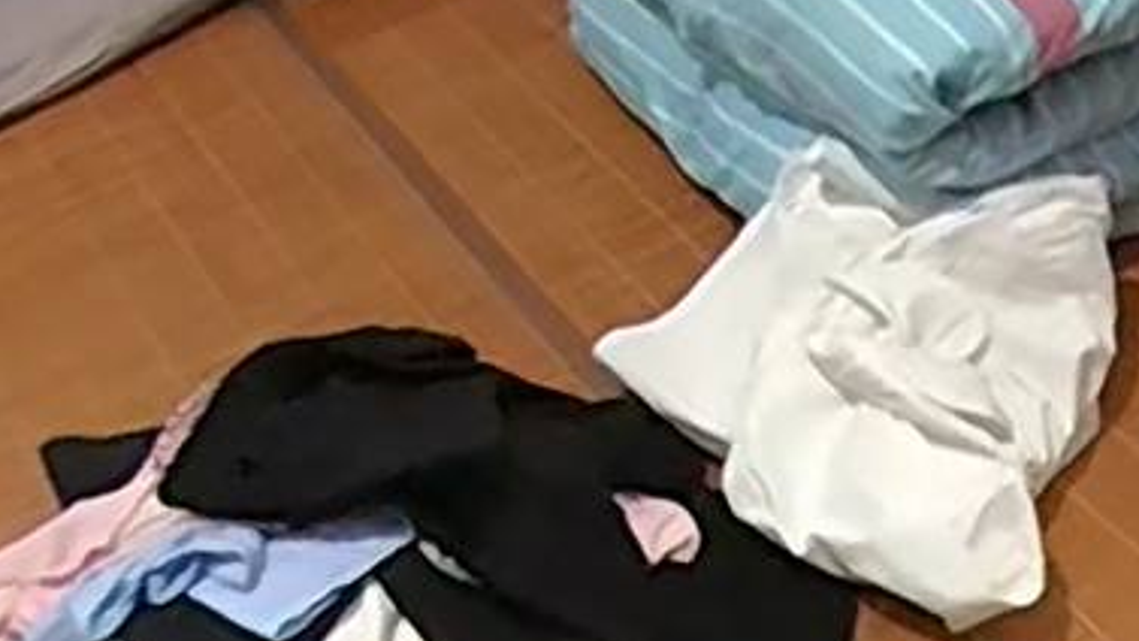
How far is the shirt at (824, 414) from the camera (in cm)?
121.5
